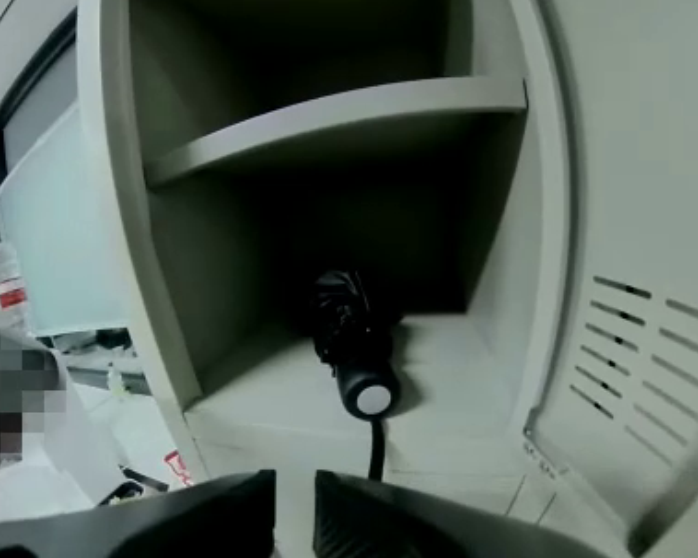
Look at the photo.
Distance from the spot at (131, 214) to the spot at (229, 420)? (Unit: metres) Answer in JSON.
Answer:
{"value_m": 0.168}
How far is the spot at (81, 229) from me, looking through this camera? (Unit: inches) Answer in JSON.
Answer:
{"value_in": 42.3}
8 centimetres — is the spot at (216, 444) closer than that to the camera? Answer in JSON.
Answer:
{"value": false}
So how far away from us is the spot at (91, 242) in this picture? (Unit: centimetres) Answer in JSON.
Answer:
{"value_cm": 107.4}
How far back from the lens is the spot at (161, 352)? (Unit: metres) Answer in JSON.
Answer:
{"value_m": 0.172}
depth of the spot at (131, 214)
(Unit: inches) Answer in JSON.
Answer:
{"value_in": 6.3}
